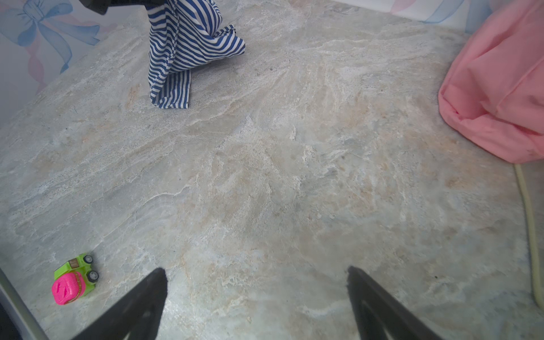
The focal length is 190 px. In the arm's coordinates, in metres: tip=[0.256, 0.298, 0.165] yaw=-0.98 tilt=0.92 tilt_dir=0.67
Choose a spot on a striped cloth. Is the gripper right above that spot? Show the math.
Striped cloth: pixel (187, 40)
Going straight down, the gripper lands at: (271, 271)
Gap right in the image: about -0.116 m
Gap up in the image: about 0.305 m
Image right, in the arm's axes = (cos(yaw), sin(yaw)) = (cos(-0.98), sin(-0.98)) = (0.557, -0.830)
Image up, in the arm's axes = (-sin(yaw), cos(yaw)) = (0.830, 0.557)
Move = gap right * image right + gap up * image up = -0.116 * (0.557, -0.830) + 0.305 * (0.830, 0.557) = (0.189, 0.266) m
Target = tip + move = (0.256, 0.298) + (0.189, 0.266) = (0.445, 0.564) m
Length of the move = sqrt(0.189^2 + 0.266^2) = 0.326 m
Lined up (within 0.02 m)? 0.326 >= 0.02, so no
